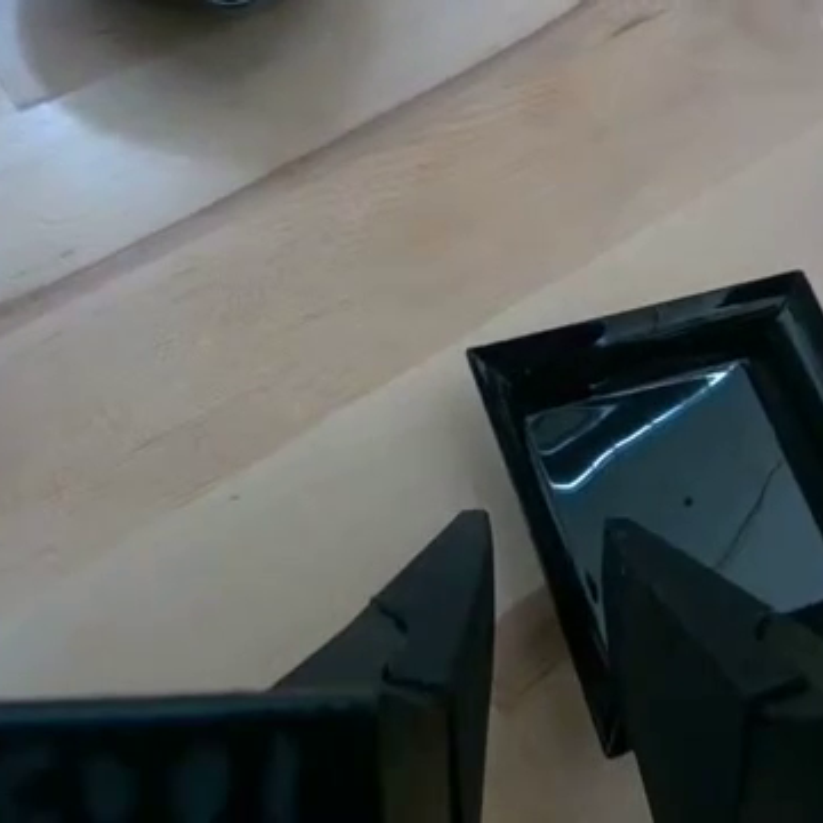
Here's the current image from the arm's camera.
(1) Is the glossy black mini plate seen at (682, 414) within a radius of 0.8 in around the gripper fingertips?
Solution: No
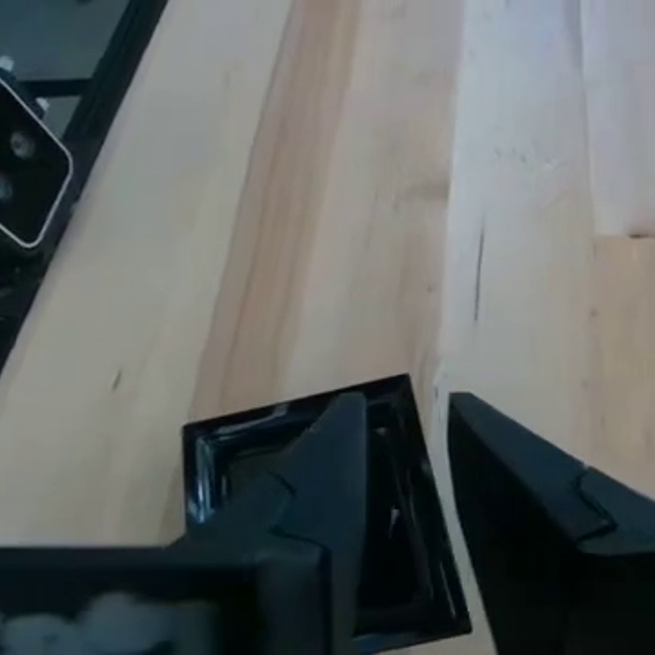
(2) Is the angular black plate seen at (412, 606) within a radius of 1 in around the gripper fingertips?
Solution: No
